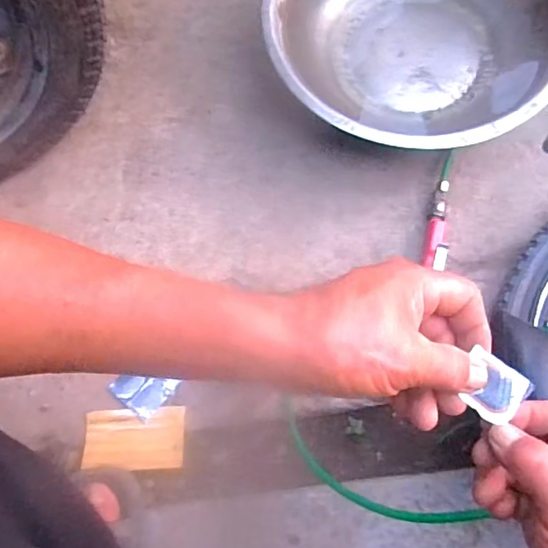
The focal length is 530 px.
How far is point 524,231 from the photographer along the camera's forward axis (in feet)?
2.10

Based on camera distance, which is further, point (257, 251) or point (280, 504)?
point (257, 251)

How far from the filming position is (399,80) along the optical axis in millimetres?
706

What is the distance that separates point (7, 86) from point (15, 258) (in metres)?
0.45

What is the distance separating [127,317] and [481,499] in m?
0.22

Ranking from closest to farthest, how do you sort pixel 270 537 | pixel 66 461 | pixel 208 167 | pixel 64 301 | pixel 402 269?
1. pixel 64 301
2. pixel 402 269
3. pixel 270 537
4. pixel 66 461
5. pixel 208 167

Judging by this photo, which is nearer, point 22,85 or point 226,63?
point 22,85

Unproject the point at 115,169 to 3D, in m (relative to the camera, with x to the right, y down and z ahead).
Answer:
(-0.205, -0.136, 0.718)

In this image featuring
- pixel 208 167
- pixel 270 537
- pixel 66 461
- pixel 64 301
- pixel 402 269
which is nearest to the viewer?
pixel 64 301

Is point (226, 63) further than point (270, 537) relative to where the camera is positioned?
Yes

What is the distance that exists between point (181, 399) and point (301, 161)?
33.1 centimetres

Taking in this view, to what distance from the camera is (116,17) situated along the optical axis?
0.80 metres

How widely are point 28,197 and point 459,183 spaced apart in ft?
1.81

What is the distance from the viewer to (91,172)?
2.350ft

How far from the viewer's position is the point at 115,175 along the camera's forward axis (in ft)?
2.34

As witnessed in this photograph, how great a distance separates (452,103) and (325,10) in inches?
8.24

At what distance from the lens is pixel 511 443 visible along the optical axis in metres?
0.27

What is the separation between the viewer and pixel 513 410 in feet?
0.94

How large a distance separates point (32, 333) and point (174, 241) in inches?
16.74

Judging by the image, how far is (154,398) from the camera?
637 mm

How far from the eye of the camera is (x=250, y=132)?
714mm

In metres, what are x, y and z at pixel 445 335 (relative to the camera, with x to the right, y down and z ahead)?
(0.102, 0.037, 0.306)

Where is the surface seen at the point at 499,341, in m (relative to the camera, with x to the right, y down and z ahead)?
(0.197, 0.059, 0.446)
